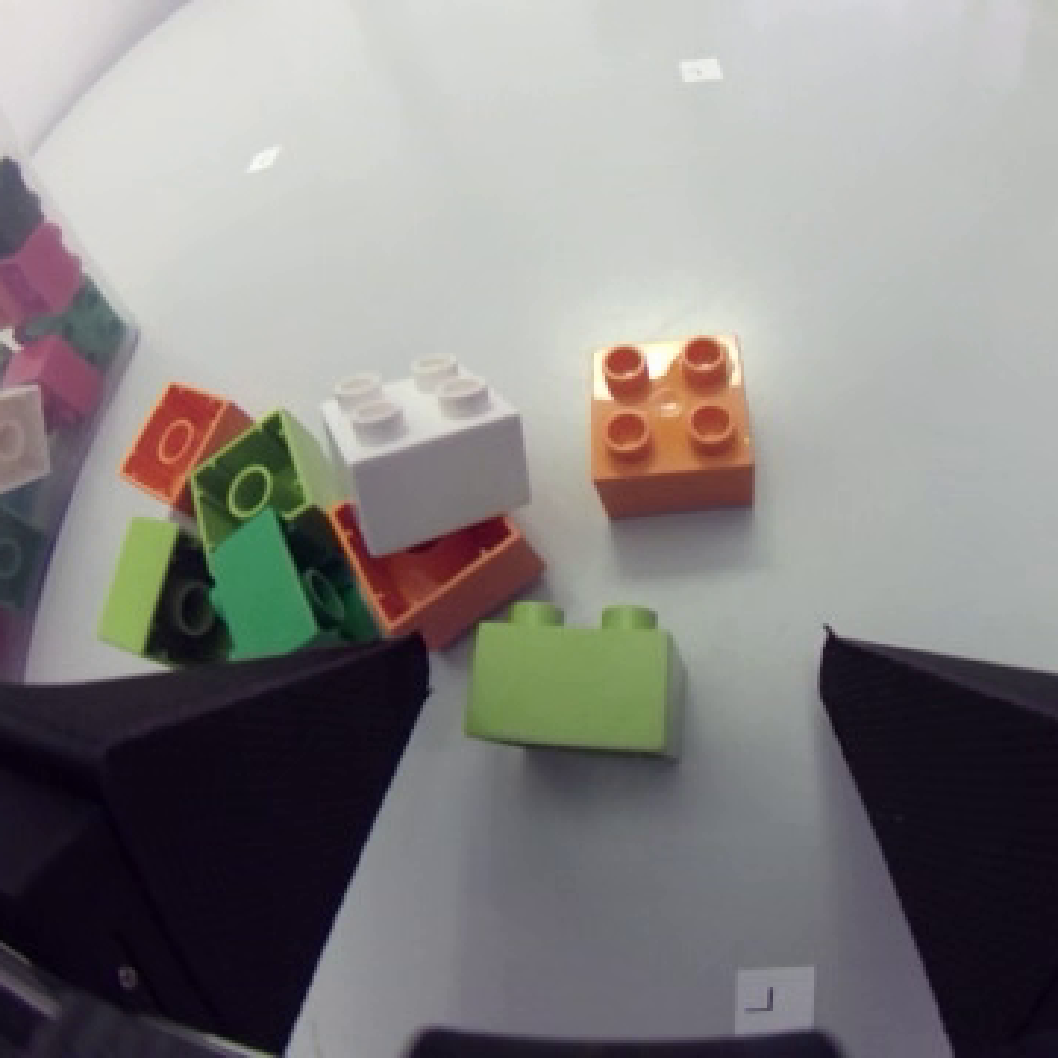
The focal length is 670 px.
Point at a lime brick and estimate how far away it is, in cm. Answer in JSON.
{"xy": [577, 683], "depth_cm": 9.8}
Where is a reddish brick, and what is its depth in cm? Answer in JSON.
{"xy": [445, 574], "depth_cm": 12.6}
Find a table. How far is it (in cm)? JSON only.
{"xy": [1035, 351], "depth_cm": 14.5}
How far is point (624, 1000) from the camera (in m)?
0.10
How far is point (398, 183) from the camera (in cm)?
21.4
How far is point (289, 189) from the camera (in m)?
0.23
